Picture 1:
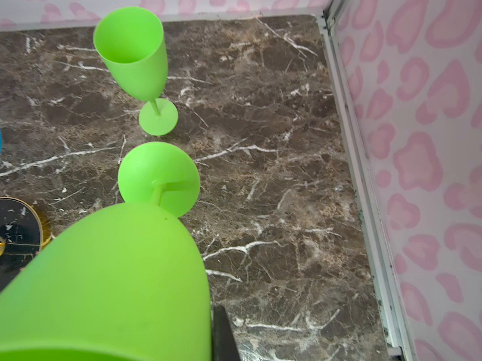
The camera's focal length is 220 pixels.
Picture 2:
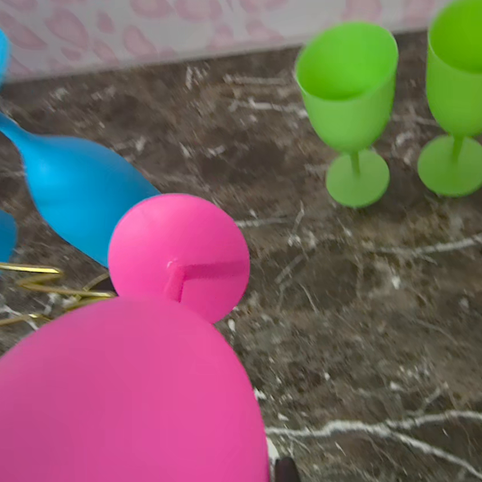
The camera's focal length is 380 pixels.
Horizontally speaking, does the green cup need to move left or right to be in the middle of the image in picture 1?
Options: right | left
right
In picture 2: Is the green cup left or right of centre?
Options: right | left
right
